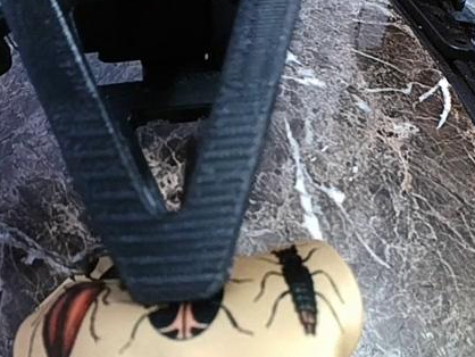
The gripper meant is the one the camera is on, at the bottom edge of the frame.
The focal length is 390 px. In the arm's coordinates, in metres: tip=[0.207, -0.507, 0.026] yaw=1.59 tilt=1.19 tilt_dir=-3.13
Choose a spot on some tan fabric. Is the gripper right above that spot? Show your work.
Tan fabric: pixel (92, 350)
Where the gripper would land: (193, 345)
Error right in the image ≈ -0.016 m
Error up in the image ≈ -0.013 m
Image right, in the arm's axes = (cos(yaw), sin(yaw)) = (cos(1.59), sin(1.59)) = (-0.019, 1.000)
Image up, in the arm's axes = (-sin(yaw), cos(yaw)) = (-1.000, -0.019)
Move = error right × image right + error up × image up = -0.016 × (-0.019, 1.000) + (-0.013) × (-1.000, -0.019) = (0.013, -0.016) m
Goal = tip + move = (0.207, -0.507) + (0.013, -0.016) = (0.220, -0.523) m
Length of the move = √(0.013² + (-0.016)²) = 0.021 m
Lined up (within 0.02 m)? 0.021 ≥ 0.02, so no
